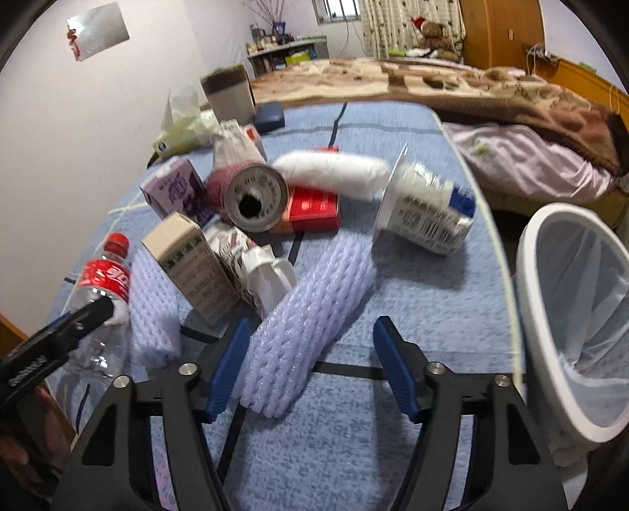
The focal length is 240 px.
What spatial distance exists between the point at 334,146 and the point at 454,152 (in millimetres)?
151

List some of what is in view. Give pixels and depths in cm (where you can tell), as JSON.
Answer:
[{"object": "lavender foam sleeve", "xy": [307, 326], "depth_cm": 11.8}, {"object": "bin", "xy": [570, 315]}]

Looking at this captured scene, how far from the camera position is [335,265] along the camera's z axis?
136 mm

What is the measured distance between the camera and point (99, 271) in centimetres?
14.7

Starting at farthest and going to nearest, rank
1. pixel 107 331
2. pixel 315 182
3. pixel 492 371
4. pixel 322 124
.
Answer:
pixel 322 124, pixel 315 182, pixel 107 331, pixel 492 371

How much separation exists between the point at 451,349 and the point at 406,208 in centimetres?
8.8

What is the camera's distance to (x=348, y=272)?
0.134 m

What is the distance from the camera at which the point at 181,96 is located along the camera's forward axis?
0.348 metres

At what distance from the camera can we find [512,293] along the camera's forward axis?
0.402ft

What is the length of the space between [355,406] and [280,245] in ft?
0.427

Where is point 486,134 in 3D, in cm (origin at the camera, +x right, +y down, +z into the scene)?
(40.5, -28.8, 38.1)

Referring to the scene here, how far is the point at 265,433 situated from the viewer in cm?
10.7

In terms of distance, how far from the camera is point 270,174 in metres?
0.160

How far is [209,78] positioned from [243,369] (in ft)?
1.487

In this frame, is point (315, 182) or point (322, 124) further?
point (322, 124)

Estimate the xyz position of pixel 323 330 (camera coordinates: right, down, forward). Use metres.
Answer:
(0.008, 0.037, 0.125)

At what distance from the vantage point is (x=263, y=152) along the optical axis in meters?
0.286

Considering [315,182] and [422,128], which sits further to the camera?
[422,128]
